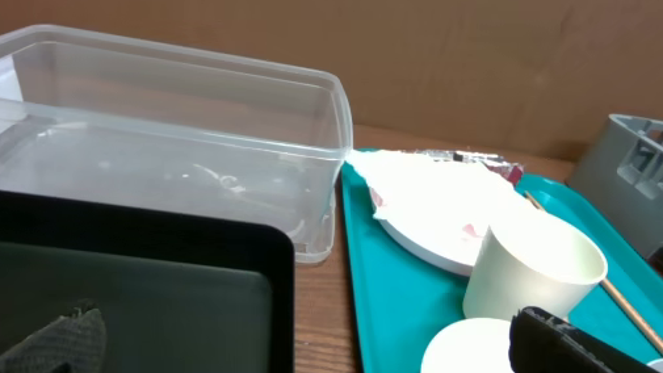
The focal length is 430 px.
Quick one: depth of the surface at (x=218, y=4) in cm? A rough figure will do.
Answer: 54 centimetres
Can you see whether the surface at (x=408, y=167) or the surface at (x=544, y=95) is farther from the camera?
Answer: the surface at (x=544, y=95)
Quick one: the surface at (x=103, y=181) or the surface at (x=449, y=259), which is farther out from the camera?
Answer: the surface at (x=449, y=259)
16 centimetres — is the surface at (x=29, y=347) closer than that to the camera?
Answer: yes
